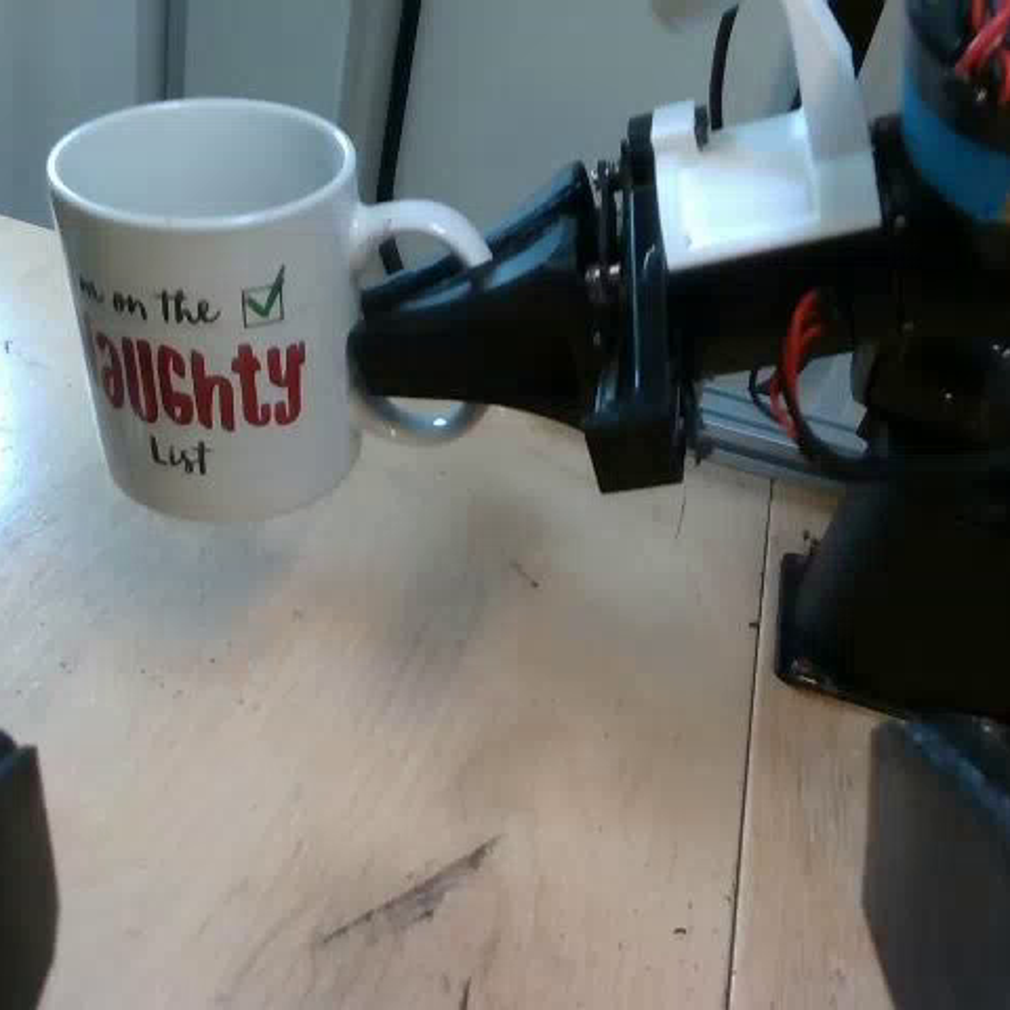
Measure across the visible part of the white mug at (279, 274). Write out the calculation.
Real size ≈ 11.5 cm
Edges: (244, 100), (324, 492)
Size in pixels = sqrt((324 - 244)^2 + (492 - 100)^2) = 400 px
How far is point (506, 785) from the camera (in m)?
0.416
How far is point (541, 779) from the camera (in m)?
0.420
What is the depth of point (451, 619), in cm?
47.4
